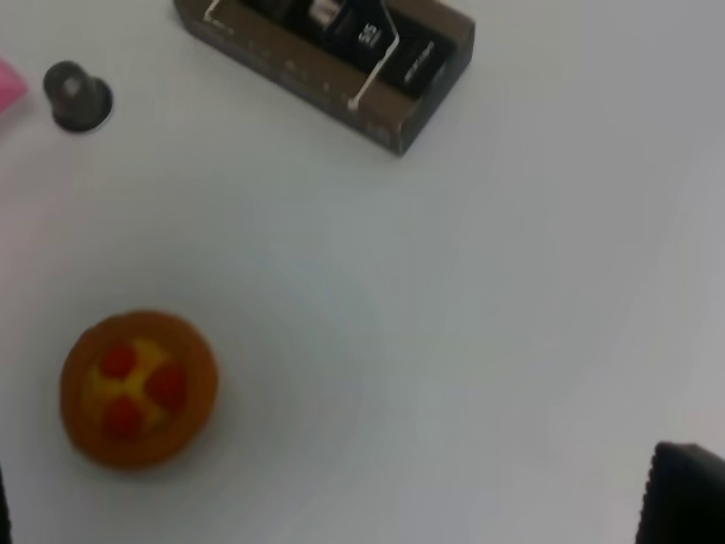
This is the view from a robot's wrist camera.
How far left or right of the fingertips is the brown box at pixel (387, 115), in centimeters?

right by 3.1

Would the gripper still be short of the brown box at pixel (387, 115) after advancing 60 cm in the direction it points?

No

